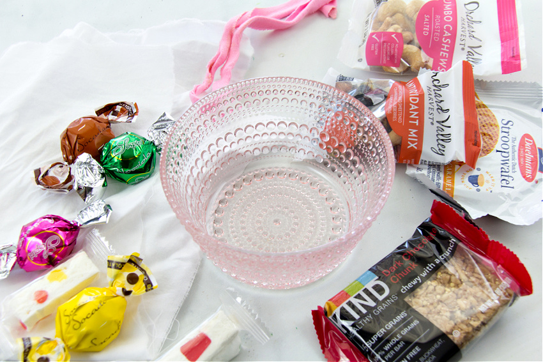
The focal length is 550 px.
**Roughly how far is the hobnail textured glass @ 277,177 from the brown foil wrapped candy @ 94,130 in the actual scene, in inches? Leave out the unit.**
4.2

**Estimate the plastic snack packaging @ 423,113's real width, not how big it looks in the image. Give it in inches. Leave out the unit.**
2.5

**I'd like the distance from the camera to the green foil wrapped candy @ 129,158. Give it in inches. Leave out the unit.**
12.0

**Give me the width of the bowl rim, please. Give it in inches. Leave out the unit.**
4.7

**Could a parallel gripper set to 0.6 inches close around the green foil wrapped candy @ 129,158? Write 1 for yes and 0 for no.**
0

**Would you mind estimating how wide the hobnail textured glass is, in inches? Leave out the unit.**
4.6

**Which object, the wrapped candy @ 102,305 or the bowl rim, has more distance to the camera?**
bowl rim

